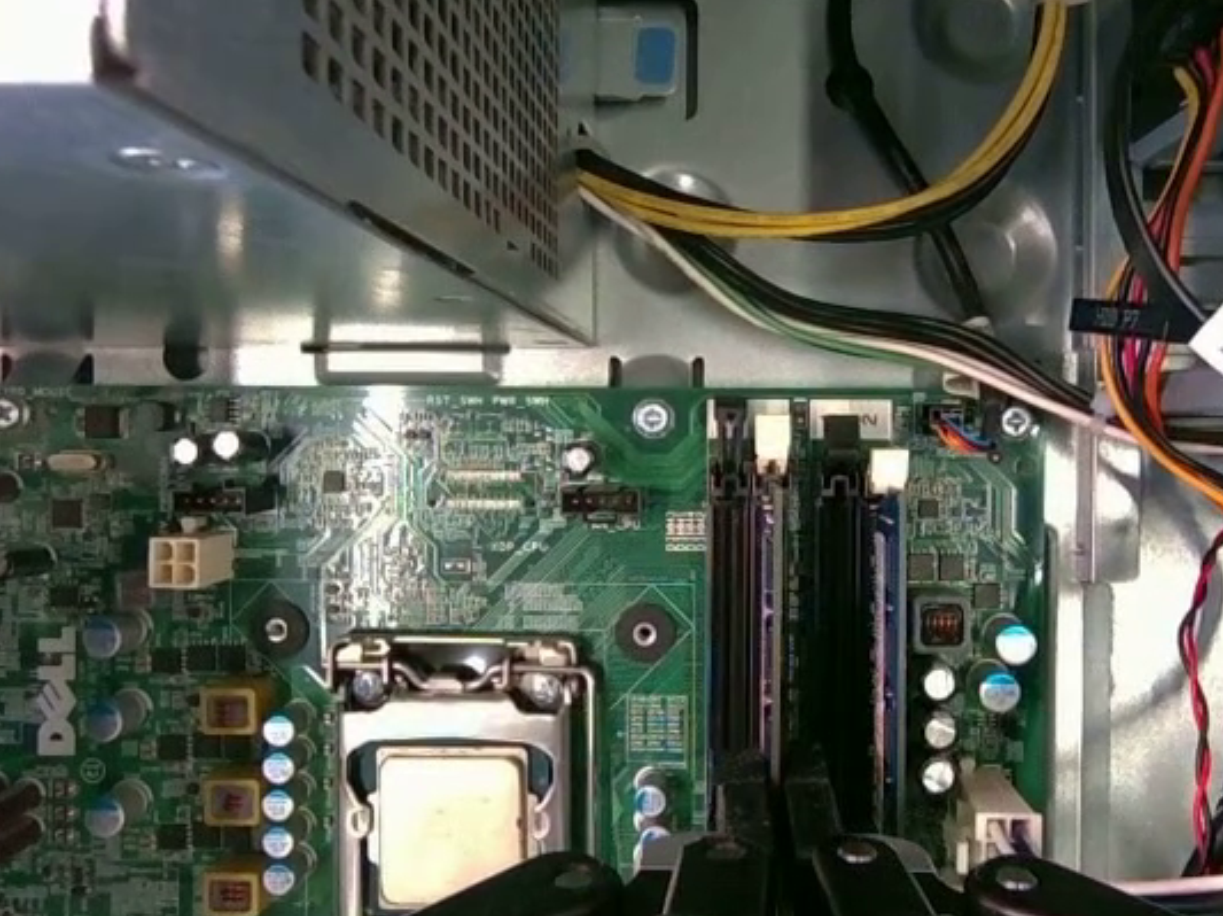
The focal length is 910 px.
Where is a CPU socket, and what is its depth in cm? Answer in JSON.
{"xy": [469, 740], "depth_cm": 18.0}
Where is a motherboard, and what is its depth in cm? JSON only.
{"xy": [340, 653], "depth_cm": 18.0}
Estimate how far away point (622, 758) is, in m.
0.182
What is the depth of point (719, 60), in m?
0.192
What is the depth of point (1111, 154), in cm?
12.1
